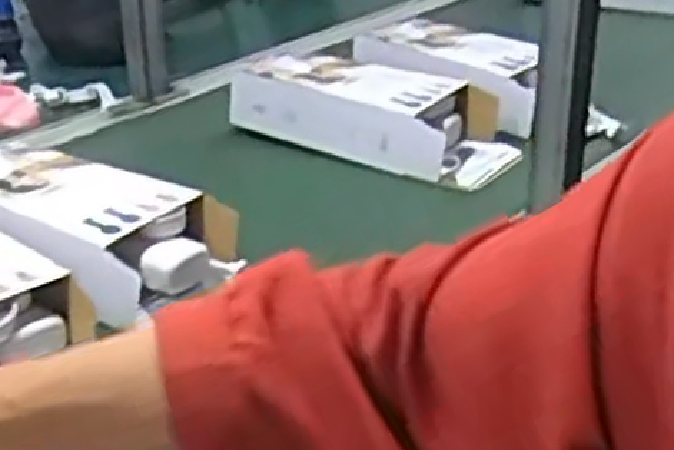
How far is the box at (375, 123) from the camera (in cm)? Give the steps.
Endpoints: (231, 85), (521, 150)
Real size ≈ 26.2 cm
Size in the image = √((521 − 231)² + (150 − 85)²) = 297 px
Focal length ≈ 1070 px
Depth = focal length × real size / size in the image = 1070 × 26.2 / 297 = 94.4 cm
